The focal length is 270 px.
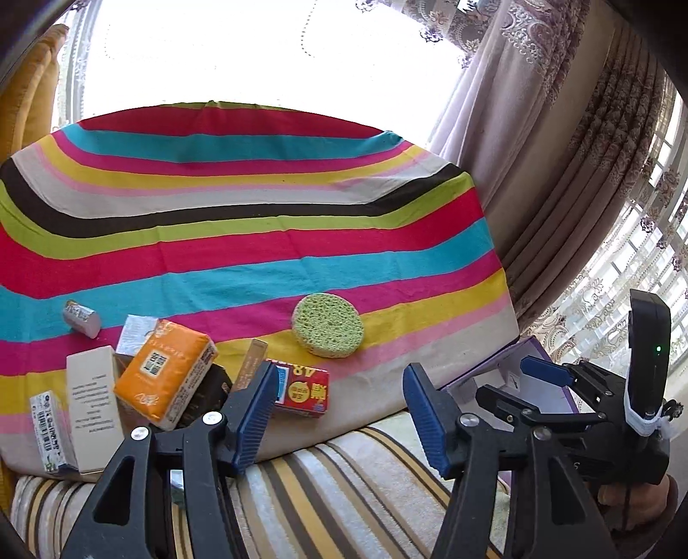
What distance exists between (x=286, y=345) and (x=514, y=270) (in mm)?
1011

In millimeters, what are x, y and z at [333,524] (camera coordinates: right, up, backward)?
(-3, -131, -111)

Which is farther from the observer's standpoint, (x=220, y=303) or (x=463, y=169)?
(x=463, y=169)

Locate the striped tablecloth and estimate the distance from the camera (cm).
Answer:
(257, 240), 34.8 cm

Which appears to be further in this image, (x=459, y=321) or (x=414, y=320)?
(x=459, y=321)

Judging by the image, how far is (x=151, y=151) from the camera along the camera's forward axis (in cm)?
36.8

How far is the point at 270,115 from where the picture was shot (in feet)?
1.545

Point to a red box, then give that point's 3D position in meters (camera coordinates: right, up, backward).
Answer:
(300,389), at (-0.031, -0.073, -0.201)

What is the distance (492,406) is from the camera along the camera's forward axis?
161 millimetres

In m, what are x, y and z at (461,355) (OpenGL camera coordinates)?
(0.162, -0.077, -0.321)

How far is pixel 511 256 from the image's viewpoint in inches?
36.13

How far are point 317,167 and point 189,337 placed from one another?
51.3 centimetres

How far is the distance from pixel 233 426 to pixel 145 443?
1.24 inches

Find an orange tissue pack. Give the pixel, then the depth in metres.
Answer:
(165,374), 0.136 metres

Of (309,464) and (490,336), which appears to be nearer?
(309,464)

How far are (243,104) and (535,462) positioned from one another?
65.6cm

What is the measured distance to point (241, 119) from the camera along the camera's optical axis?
444mm

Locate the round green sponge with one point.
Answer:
[327, 324]

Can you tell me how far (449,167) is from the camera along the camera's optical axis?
486 mm

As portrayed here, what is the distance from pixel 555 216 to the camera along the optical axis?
27.61 inches

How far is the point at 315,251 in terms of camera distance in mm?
368

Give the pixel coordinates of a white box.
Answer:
(92,408)
